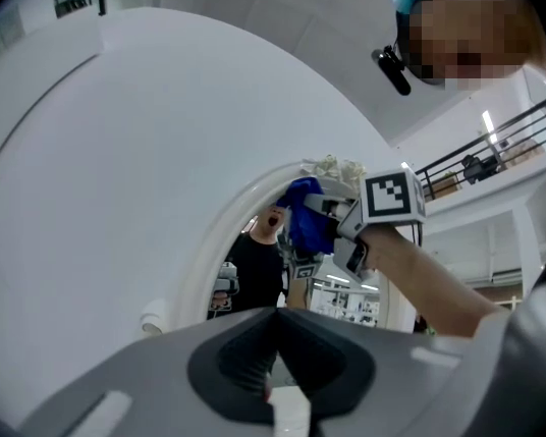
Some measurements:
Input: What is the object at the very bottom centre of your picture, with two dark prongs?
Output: It looks like the black jaws of your own gripper.
Input: How much more distant than the blue cloth near (307, 225) is the spot at (309, 138)?
Output: That's about 10.0 cm.
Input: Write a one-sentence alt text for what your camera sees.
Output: A wide-angle view of a person using a marker-covered gripper to hold a blue cloth against a white-framed mirror on a white wall.
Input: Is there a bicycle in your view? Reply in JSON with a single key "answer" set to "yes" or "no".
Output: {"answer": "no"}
Input: depth check: the spot at (242, 335) vs the spot at (254, 144), which is farther
Output: The spot at (254, 144), it's more distant.
Input: Tell me how far into the scene the spot at (291, 150) sits, measured from the camera.
Output: Around 33.7 cm.
Input: Say the depth of the spot at (246, 327).
Output: Maybe 7.2 cm.
